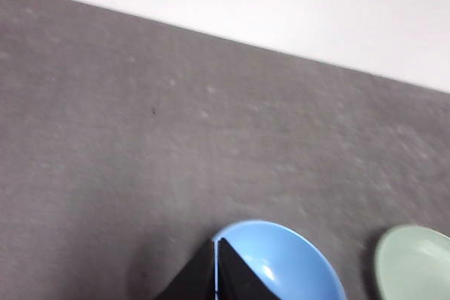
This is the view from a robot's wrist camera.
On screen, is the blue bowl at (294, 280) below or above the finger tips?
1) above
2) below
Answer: 2)
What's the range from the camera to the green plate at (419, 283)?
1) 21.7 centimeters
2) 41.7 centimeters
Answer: 2)
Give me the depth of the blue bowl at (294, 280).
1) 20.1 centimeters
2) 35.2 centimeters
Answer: 2)
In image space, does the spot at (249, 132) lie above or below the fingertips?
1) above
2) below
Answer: 1)
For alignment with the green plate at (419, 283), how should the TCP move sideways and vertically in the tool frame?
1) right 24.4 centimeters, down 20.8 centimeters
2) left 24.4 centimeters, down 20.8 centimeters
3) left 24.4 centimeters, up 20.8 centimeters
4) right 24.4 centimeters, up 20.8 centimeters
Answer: 1)
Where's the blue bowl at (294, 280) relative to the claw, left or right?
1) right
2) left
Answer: 1)
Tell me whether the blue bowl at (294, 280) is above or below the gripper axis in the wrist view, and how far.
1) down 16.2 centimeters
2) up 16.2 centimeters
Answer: 1)
